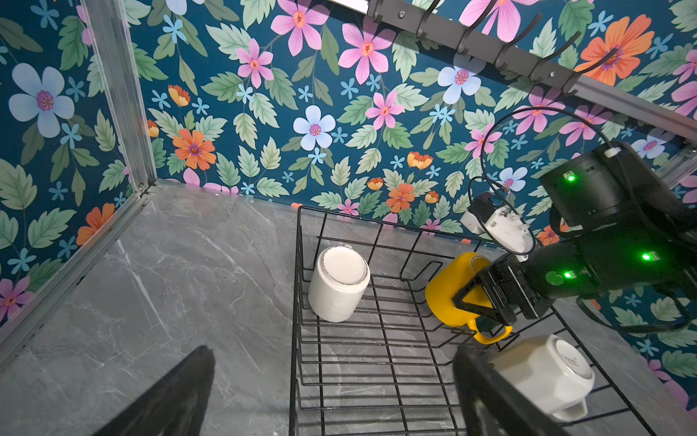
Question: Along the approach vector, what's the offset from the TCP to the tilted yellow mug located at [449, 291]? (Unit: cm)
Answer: 21.2 cm

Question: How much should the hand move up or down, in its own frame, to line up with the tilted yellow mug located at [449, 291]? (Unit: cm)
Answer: Down: 16.1 cm

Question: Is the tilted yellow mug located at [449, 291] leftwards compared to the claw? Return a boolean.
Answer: False

